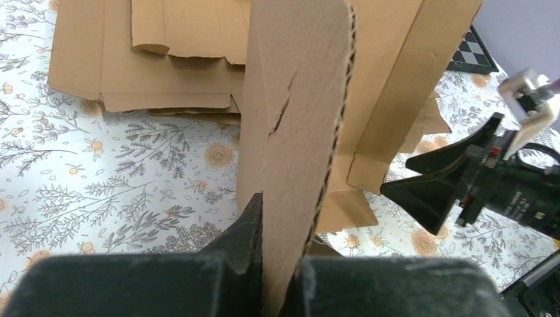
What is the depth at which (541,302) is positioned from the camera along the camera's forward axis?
1.500 ft

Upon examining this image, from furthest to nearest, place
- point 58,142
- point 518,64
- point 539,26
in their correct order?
point 518,64 → point 539,26 → point 58,142

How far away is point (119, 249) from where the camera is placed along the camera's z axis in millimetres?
351

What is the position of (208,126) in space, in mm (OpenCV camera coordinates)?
(-105, -47, 457)

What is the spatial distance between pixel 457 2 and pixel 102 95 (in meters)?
0.43

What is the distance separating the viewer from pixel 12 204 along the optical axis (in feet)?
1.12

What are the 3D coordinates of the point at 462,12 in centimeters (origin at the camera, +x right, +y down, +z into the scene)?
(19.2, -15.3, 32.9)

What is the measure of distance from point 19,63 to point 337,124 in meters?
0.53

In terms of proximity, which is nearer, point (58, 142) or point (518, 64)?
point (58, 142)

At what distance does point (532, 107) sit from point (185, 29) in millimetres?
478

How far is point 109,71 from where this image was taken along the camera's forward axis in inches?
17.01

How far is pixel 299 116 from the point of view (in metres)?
0.09

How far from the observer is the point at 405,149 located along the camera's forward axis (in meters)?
0.50

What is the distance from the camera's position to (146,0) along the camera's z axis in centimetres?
51.3

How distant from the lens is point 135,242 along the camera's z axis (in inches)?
14.13

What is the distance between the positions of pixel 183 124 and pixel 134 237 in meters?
0.17

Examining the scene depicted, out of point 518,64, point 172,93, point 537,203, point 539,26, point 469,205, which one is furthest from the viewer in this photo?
point 518,64

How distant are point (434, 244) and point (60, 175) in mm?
516

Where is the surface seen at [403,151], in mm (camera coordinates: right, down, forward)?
(196, -12, 497)

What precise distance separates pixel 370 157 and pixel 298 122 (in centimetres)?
39.2

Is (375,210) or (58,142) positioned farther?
(375,210)

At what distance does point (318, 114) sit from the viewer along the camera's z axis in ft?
0.25

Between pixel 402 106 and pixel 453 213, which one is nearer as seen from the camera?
pixel 402 106
